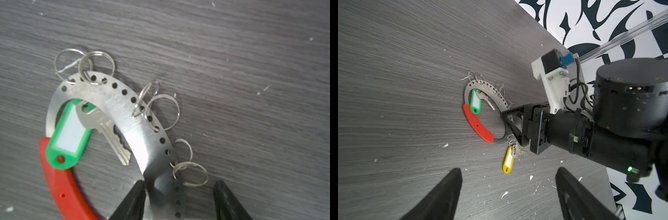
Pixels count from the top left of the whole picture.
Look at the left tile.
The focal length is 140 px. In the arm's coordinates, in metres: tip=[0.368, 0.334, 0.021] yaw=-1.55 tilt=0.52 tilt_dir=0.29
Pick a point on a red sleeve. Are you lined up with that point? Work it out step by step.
Red sleeve: at (62, 192)
Going straight down, the gripper lands at: (179, 184)
Offset right in the picture: about -0.084 m
Offset up in the picture: about -0.007 m
Picture right, in the arm's axes = (cos(yaw), sin(yaw)) = (cos(-1.55), sin(-1.55)) = (0.021, -1.000)
Picture up, in the arm's axes = (-sin(yaw), cos(yaw)) = (1.000, 0.021)
Move = offset right * picture right + offset up * picture up = -0.084 * (0.021, -1.000) + (-0.007) * (1.000, 0.021) = (-0.009, 0.084) m
Target = tip + move = (0.368, 0.334) + (-0.009, 0.084) = (0.359, 0.418) m
Distance to move = sqrt((-0.009)^2 + 0.084^2) = 0.084 m
Lined up (within 0.02 m)? 0.084 >= 0.02, so no
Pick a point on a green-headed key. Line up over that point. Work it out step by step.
Green-headed key: at (69, 135)
Going straight down, the gripper lands at: (179, 184)
Offset right in the picture: about -0.076 m
Offset up in the picture: about 0.032 m
Picture right, in the arm's axes = (cos(yaw), sin(yaw)) = (cos(-1.55), sin(-1.55)) = (0.021, -1.000)
Picture up, in the arm's axes = (-sin(yaw), cos(yaw)) = (1.000, 0.021)
Move = offset right * picture right + offset up * picture up = -0.076 * (0.021, -1.000) + 0.032 * (1.000, 0.021) = (0.030, 0.077) m
Target = tip + move = (0.368, 0.334) + (0.030, 0.077) = (0.398, 0.411) m
Distance to move = sqrt(0.030^2 + 0.077^2) = 0.083 m
Lined up to begin with (within 0.02 m)? 0.083 >= 0.02, so no
